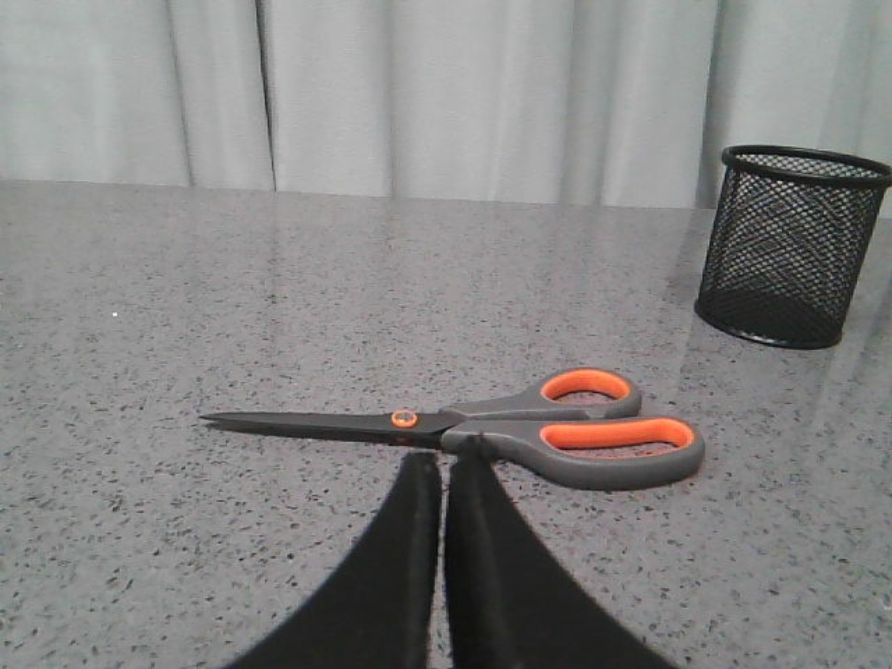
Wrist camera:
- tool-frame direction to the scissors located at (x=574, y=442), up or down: down
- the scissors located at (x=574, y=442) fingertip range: 17 cm
